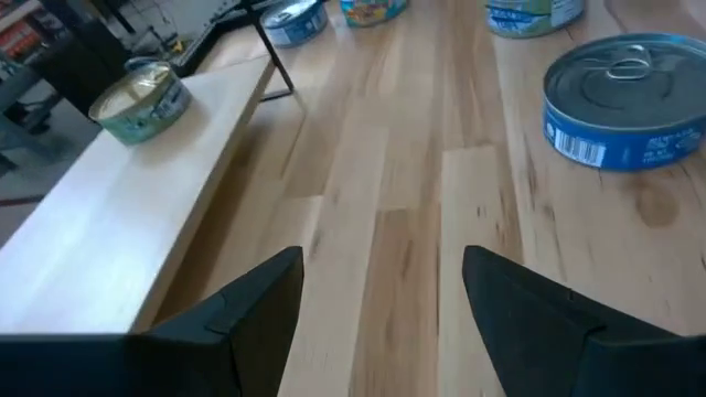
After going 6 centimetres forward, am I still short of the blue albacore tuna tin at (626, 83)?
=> yes
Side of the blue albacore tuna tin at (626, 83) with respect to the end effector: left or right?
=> right
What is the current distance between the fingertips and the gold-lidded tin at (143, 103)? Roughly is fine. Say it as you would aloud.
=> thirty-one centimetres
